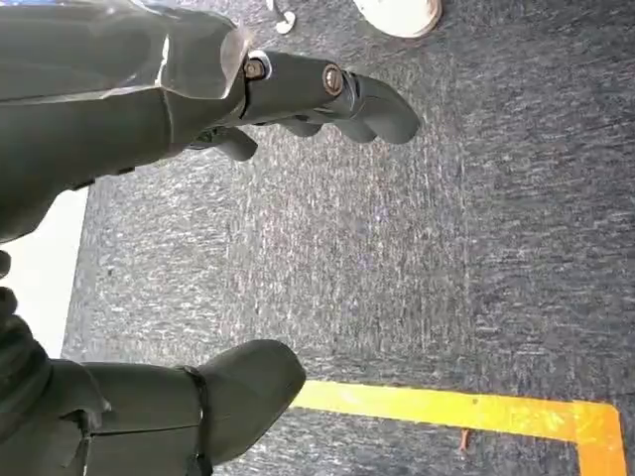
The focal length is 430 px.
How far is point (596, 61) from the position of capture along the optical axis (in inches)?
22.38

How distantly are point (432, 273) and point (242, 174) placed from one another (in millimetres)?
450

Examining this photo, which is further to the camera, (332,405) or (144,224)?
(144,224)

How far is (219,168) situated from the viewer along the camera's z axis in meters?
0.920

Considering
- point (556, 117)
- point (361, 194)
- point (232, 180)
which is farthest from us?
point (232, 180)

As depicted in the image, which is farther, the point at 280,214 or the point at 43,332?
the point at 43,332

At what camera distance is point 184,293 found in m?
0.894

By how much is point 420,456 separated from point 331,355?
0.193 meters

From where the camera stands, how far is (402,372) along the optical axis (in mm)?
618

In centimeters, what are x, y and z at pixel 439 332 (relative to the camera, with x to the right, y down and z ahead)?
(17.1, 13.4, 60.1)

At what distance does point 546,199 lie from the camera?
0.564 m

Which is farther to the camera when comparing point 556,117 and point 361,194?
point 361,194

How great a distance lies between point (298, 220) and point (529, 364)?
1.420ft

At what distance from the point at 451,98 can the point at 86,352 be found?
99.3cm

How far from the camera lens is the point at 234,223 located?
0.862 meters

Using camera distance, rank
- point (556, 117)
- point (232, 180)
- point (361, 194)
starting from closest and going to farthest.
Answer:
point (556, 117), point (361, 194), point (232, 180)

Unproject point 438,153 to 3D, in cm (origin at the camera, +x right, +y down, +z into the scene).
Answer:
(18.6, -13.1, 66.1)

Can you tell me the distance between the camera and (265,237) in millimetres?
812

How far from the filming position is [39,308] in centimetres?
107.3

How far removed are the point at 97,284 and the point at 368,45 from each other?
855mm

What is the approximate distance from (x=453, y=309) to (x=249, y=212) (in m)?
0.437

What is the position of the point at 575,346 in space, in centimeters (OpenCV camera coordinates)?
(31.0, 13.0, 51.1)

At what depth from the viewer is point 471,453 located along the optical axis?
546 mm
